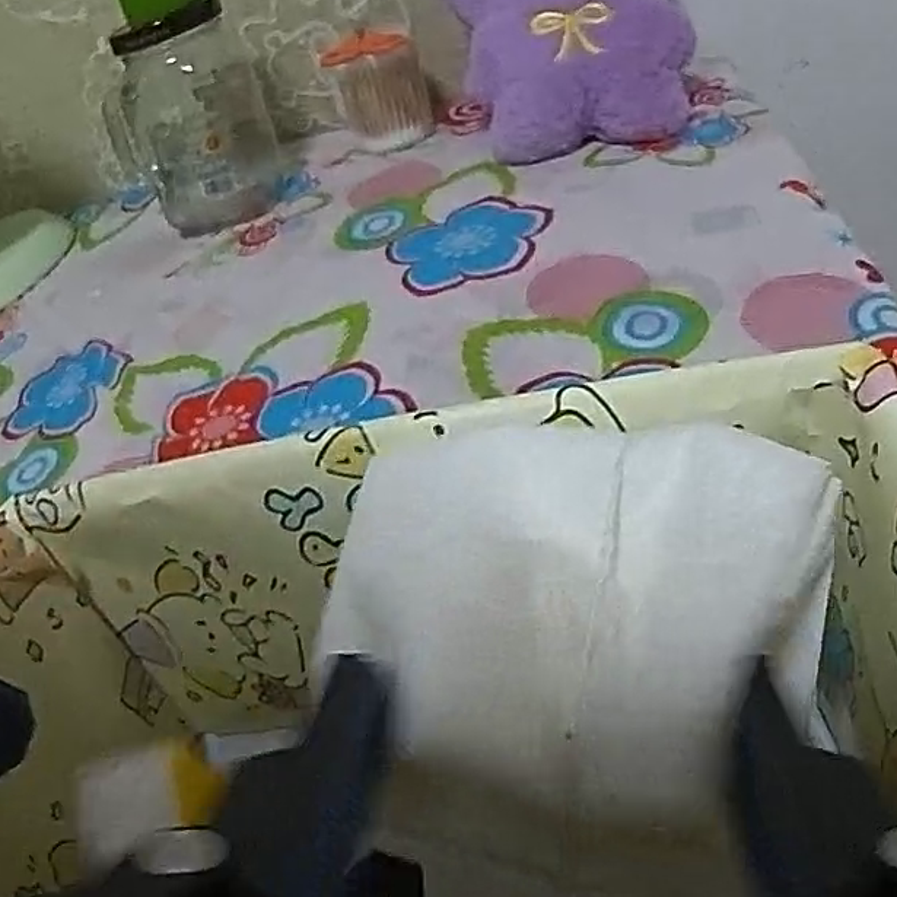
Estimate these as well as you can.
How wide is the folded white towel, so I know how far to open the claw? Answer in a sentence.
Width-wise, the folded white towel comes in at 3 inches.
